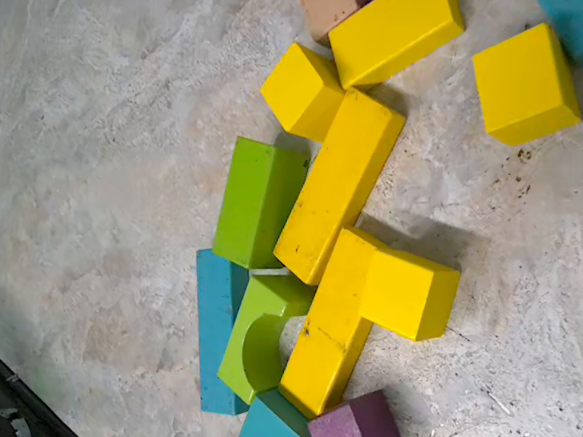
What's the depth of pixel (x=115, y=434) in this frame? Use a full sentence.

Seen from the camera, pixel (x=115, y=434) lies at a depth of 38.5 cm.

74 cm — is pixel (x=221, y=397) closer than that to the camera? Write 1 for yes and 0 for no.

1

What's the spatial distance between pixel (x=548, y=49) and pixel (x=115, y=434)? Use a full sentence.

A string stretched from pixel (x=548, y=49) to pixel (x=115, y=434) would measure 35.3 cm.

Need depth of pixel (x=215, y=290) from the camera. Use a full sentence.

The camera is separated from pixel (x=215, y=290) by 31.3 cm.

Please estimate how far pixel (x=70, y=351) lies from pixel (x=524, y=89). Use a full sentence.

Measured point to point, pixel (x=70, y=351) and pixel (x=524, y=89) are 37.1 cm apart.

